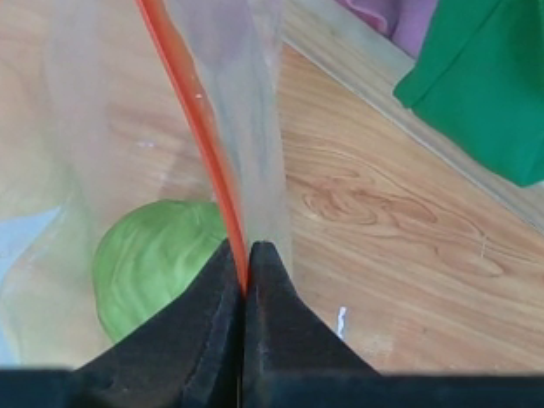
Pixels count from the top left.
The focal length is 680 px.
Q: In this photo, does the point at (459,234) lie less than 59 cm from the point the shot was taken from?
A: yes
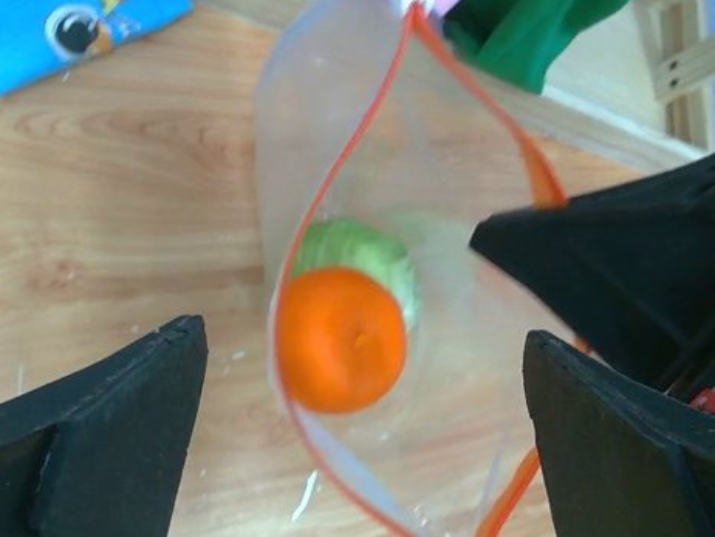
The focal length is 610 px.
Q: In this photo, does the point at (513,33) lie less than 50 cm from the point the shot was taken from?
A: yes
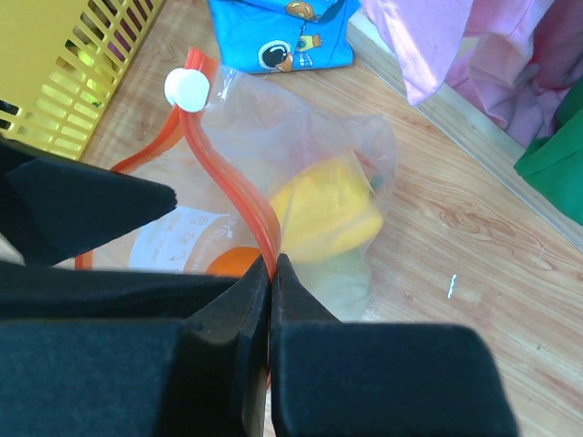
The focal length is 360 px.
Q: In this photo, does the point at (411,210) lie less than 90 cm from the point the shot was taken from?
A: yes
